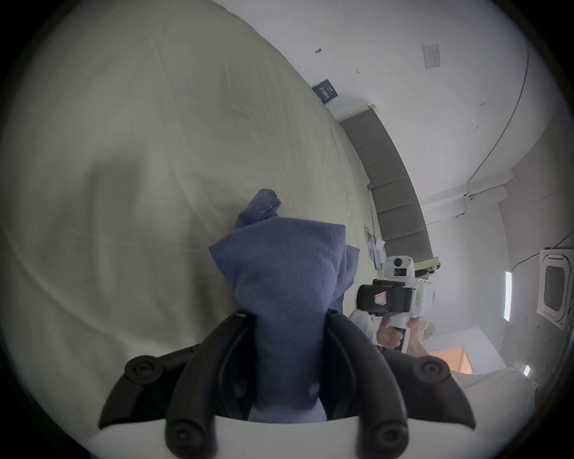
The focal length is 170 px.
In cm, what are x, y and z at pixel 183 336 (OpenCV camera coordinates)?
(-6.9, 7.0, 8.4)

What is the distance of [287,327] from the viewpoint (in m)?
0.079

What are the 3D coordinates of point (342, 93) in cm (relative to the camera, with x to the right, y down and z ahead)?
(40.0, -99.1, 93.5)

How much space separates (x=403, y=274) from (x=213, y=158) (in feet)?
1.176

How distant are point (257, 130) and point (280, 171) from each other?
0.067 meters

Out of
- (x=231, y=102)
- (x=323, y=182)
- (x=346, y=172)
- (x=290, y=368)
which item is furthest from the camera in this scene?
(x=346, y=172)

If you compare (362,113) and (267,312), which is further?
(362,113)

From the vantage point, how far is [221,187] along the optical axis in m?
0.141

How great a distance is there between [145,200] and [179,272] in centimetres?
5.3

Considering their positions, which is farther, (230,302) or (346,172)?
(346,172)

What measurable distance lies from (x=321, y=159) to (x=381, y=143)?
85.5cm

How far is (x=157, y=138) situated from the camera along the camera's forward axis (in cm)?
9.5

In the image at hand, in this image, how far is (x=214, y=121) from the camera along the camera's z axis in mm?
145

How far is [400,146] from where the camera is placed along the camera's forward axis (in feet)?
5.146

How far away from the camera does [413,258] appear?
0.779 meters

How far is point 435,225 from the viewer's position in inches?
146.34

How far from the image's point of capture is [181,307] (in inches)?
3.56

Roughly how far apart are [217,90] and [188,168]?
0.427ft

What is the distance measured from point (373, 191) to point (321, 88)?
791mm

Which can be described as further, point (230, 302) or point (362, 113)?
point (362, 113)

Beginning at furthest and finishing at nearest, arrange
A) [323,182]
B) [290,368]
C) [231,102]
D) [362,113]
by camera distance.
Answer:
[362,113] > [323,182] > [231,102] > [290,368]

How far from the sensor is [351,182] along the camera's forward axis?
0.640 m

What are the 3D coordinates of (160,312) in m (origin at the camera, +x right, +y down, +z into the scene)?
(-0.078, 0.051, 0.077)
